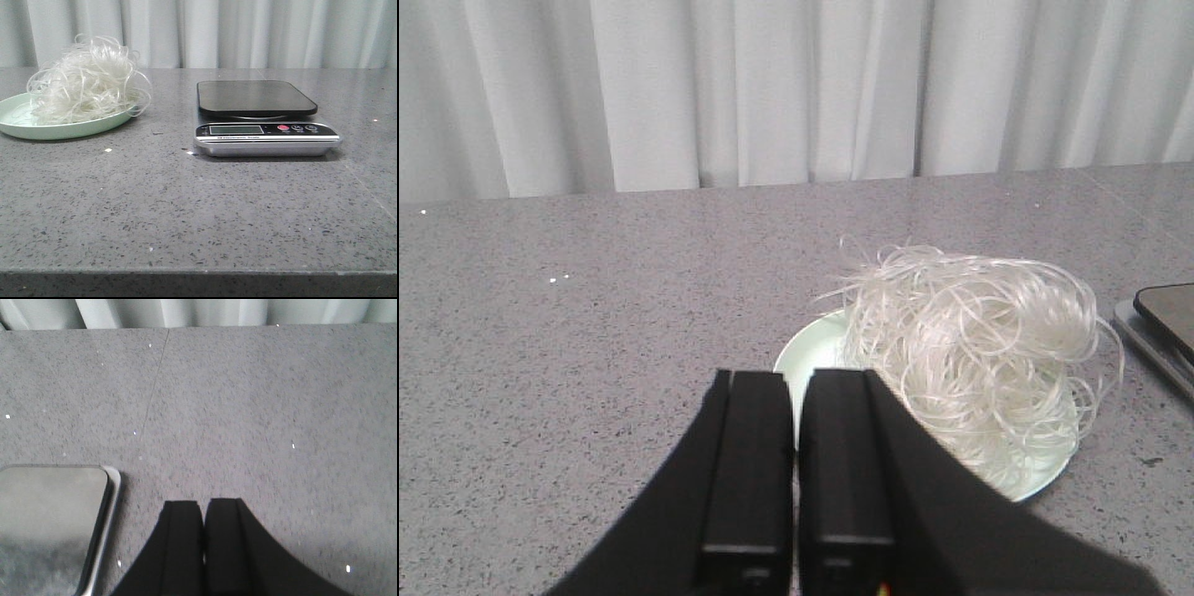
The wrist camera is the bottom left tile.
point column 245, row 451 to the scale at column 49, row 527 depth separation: 8 centimetres.
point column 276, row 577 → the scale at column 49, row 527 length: 29 centimetres.
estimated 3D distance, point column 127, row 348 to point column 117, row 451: 21 centimetres.
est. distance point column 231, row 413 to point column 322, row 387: 13 centimetres.
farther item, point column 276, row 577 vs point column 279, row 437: Point column 279, row 437.
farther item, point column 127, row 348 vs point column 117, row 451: Point column 127, row 348.
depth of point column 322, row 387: 43 centimetres.
